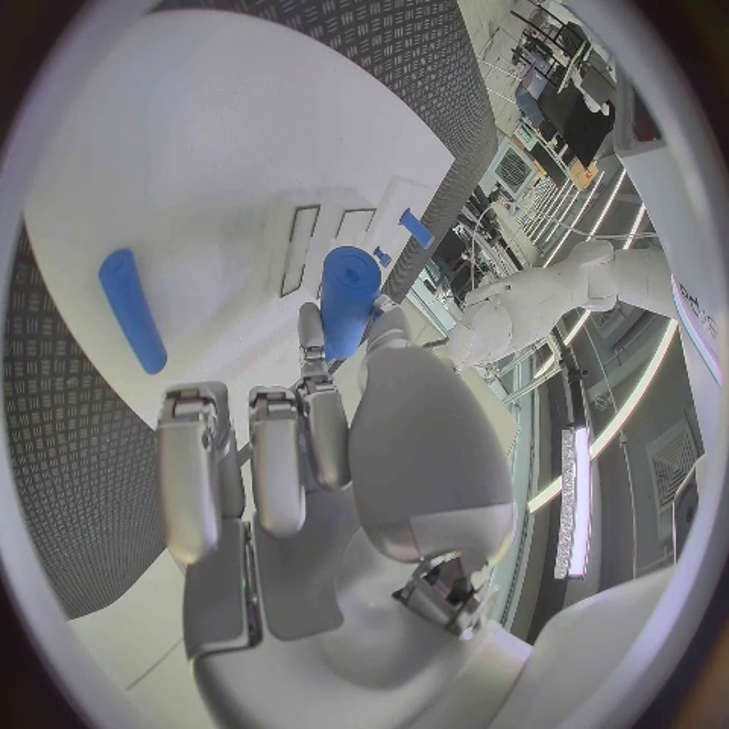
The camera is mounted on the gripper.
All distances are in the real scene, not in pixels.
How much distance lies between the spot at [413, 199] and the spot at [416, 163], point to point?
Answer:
Looks like 5.2cm.
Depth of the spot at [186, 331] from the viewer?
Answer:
Around 9.1cm.
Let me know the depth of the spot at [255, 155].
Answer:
I'd say 6.4cm.
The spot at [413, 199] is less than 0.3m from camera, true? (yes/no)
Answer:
Yes
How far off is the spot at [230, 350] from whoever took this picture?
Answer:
It's 13.6cm away.
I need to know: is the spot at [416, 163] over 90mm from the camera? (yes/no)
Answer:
Yes
